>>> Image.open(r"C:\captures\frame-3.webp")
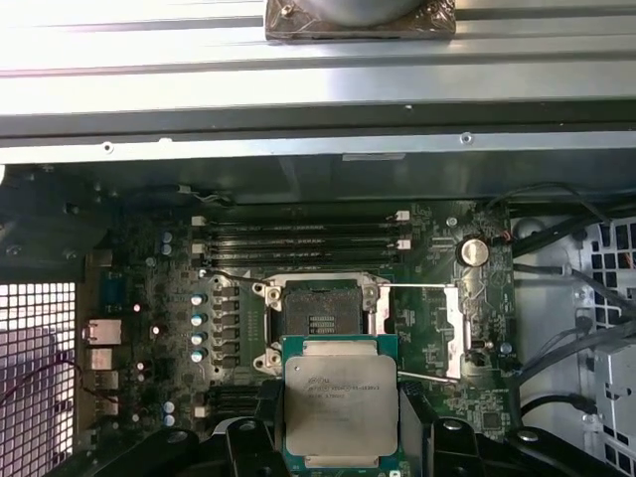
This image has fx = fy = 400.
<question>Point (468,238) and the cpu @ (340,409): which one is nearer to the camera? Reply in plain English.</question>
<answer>Closer: the cpu @ (340,409)</answer>
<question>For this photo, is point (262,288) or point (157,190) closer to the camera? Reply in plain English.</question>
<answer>Point (157,190), by the look of it.</answer>
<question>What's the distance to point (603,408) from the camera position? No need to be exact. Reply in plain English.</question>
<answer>The camera is 0.21m from point (603,408).</answer>
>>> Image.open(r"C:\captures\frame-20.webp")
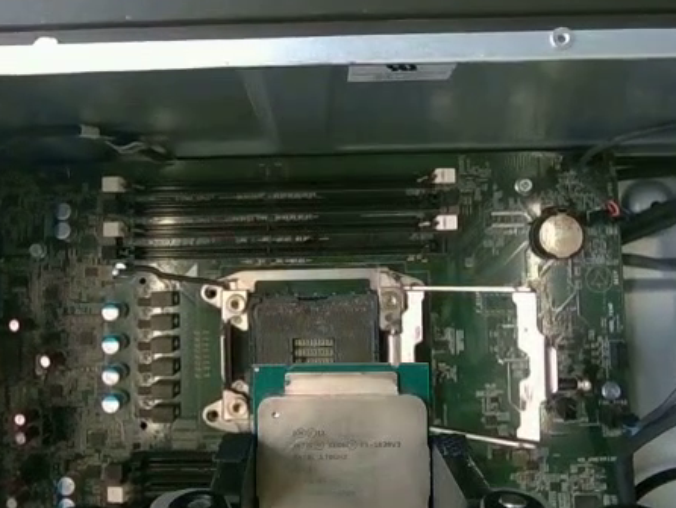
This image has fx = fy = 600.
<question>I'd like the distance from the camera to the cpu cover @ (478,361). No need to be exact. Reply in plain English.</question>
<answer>Around 0.28m.</answer>
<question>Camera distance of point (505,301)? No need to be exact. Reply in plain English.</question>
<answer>Close to 0.28m.</answer>
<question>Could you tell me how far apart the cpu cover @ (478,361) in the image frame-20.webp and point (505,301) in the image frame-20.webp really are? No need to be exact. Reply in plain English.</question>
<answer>roughly 0.03m</answer>
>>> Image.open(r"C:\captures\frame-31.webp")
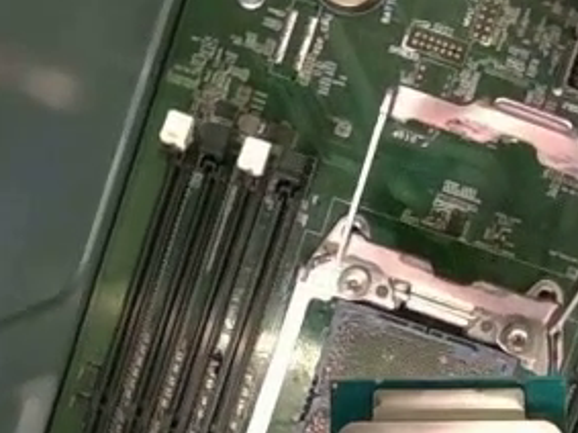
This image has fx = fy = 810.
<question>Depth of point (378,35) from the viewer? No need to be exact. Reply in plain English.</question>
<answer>Close to 0.22m.</answer>
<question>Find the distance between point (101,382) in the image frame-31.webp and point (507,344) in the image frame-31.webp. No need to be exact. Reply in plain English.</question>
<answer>Roughly 0.11m in a straight line.</answer>
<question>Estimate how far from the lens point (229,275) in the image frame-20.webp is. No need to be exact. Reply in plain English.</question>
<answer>Around 0.28m.</answer>
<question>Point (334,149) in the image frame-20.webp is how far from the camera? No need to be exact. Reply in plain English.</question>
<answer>Maybe 0.28m.</answer>
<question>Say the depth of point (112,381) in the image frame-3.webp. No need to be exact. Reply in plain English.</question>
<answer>Somewhere near 0.28m.</answer>
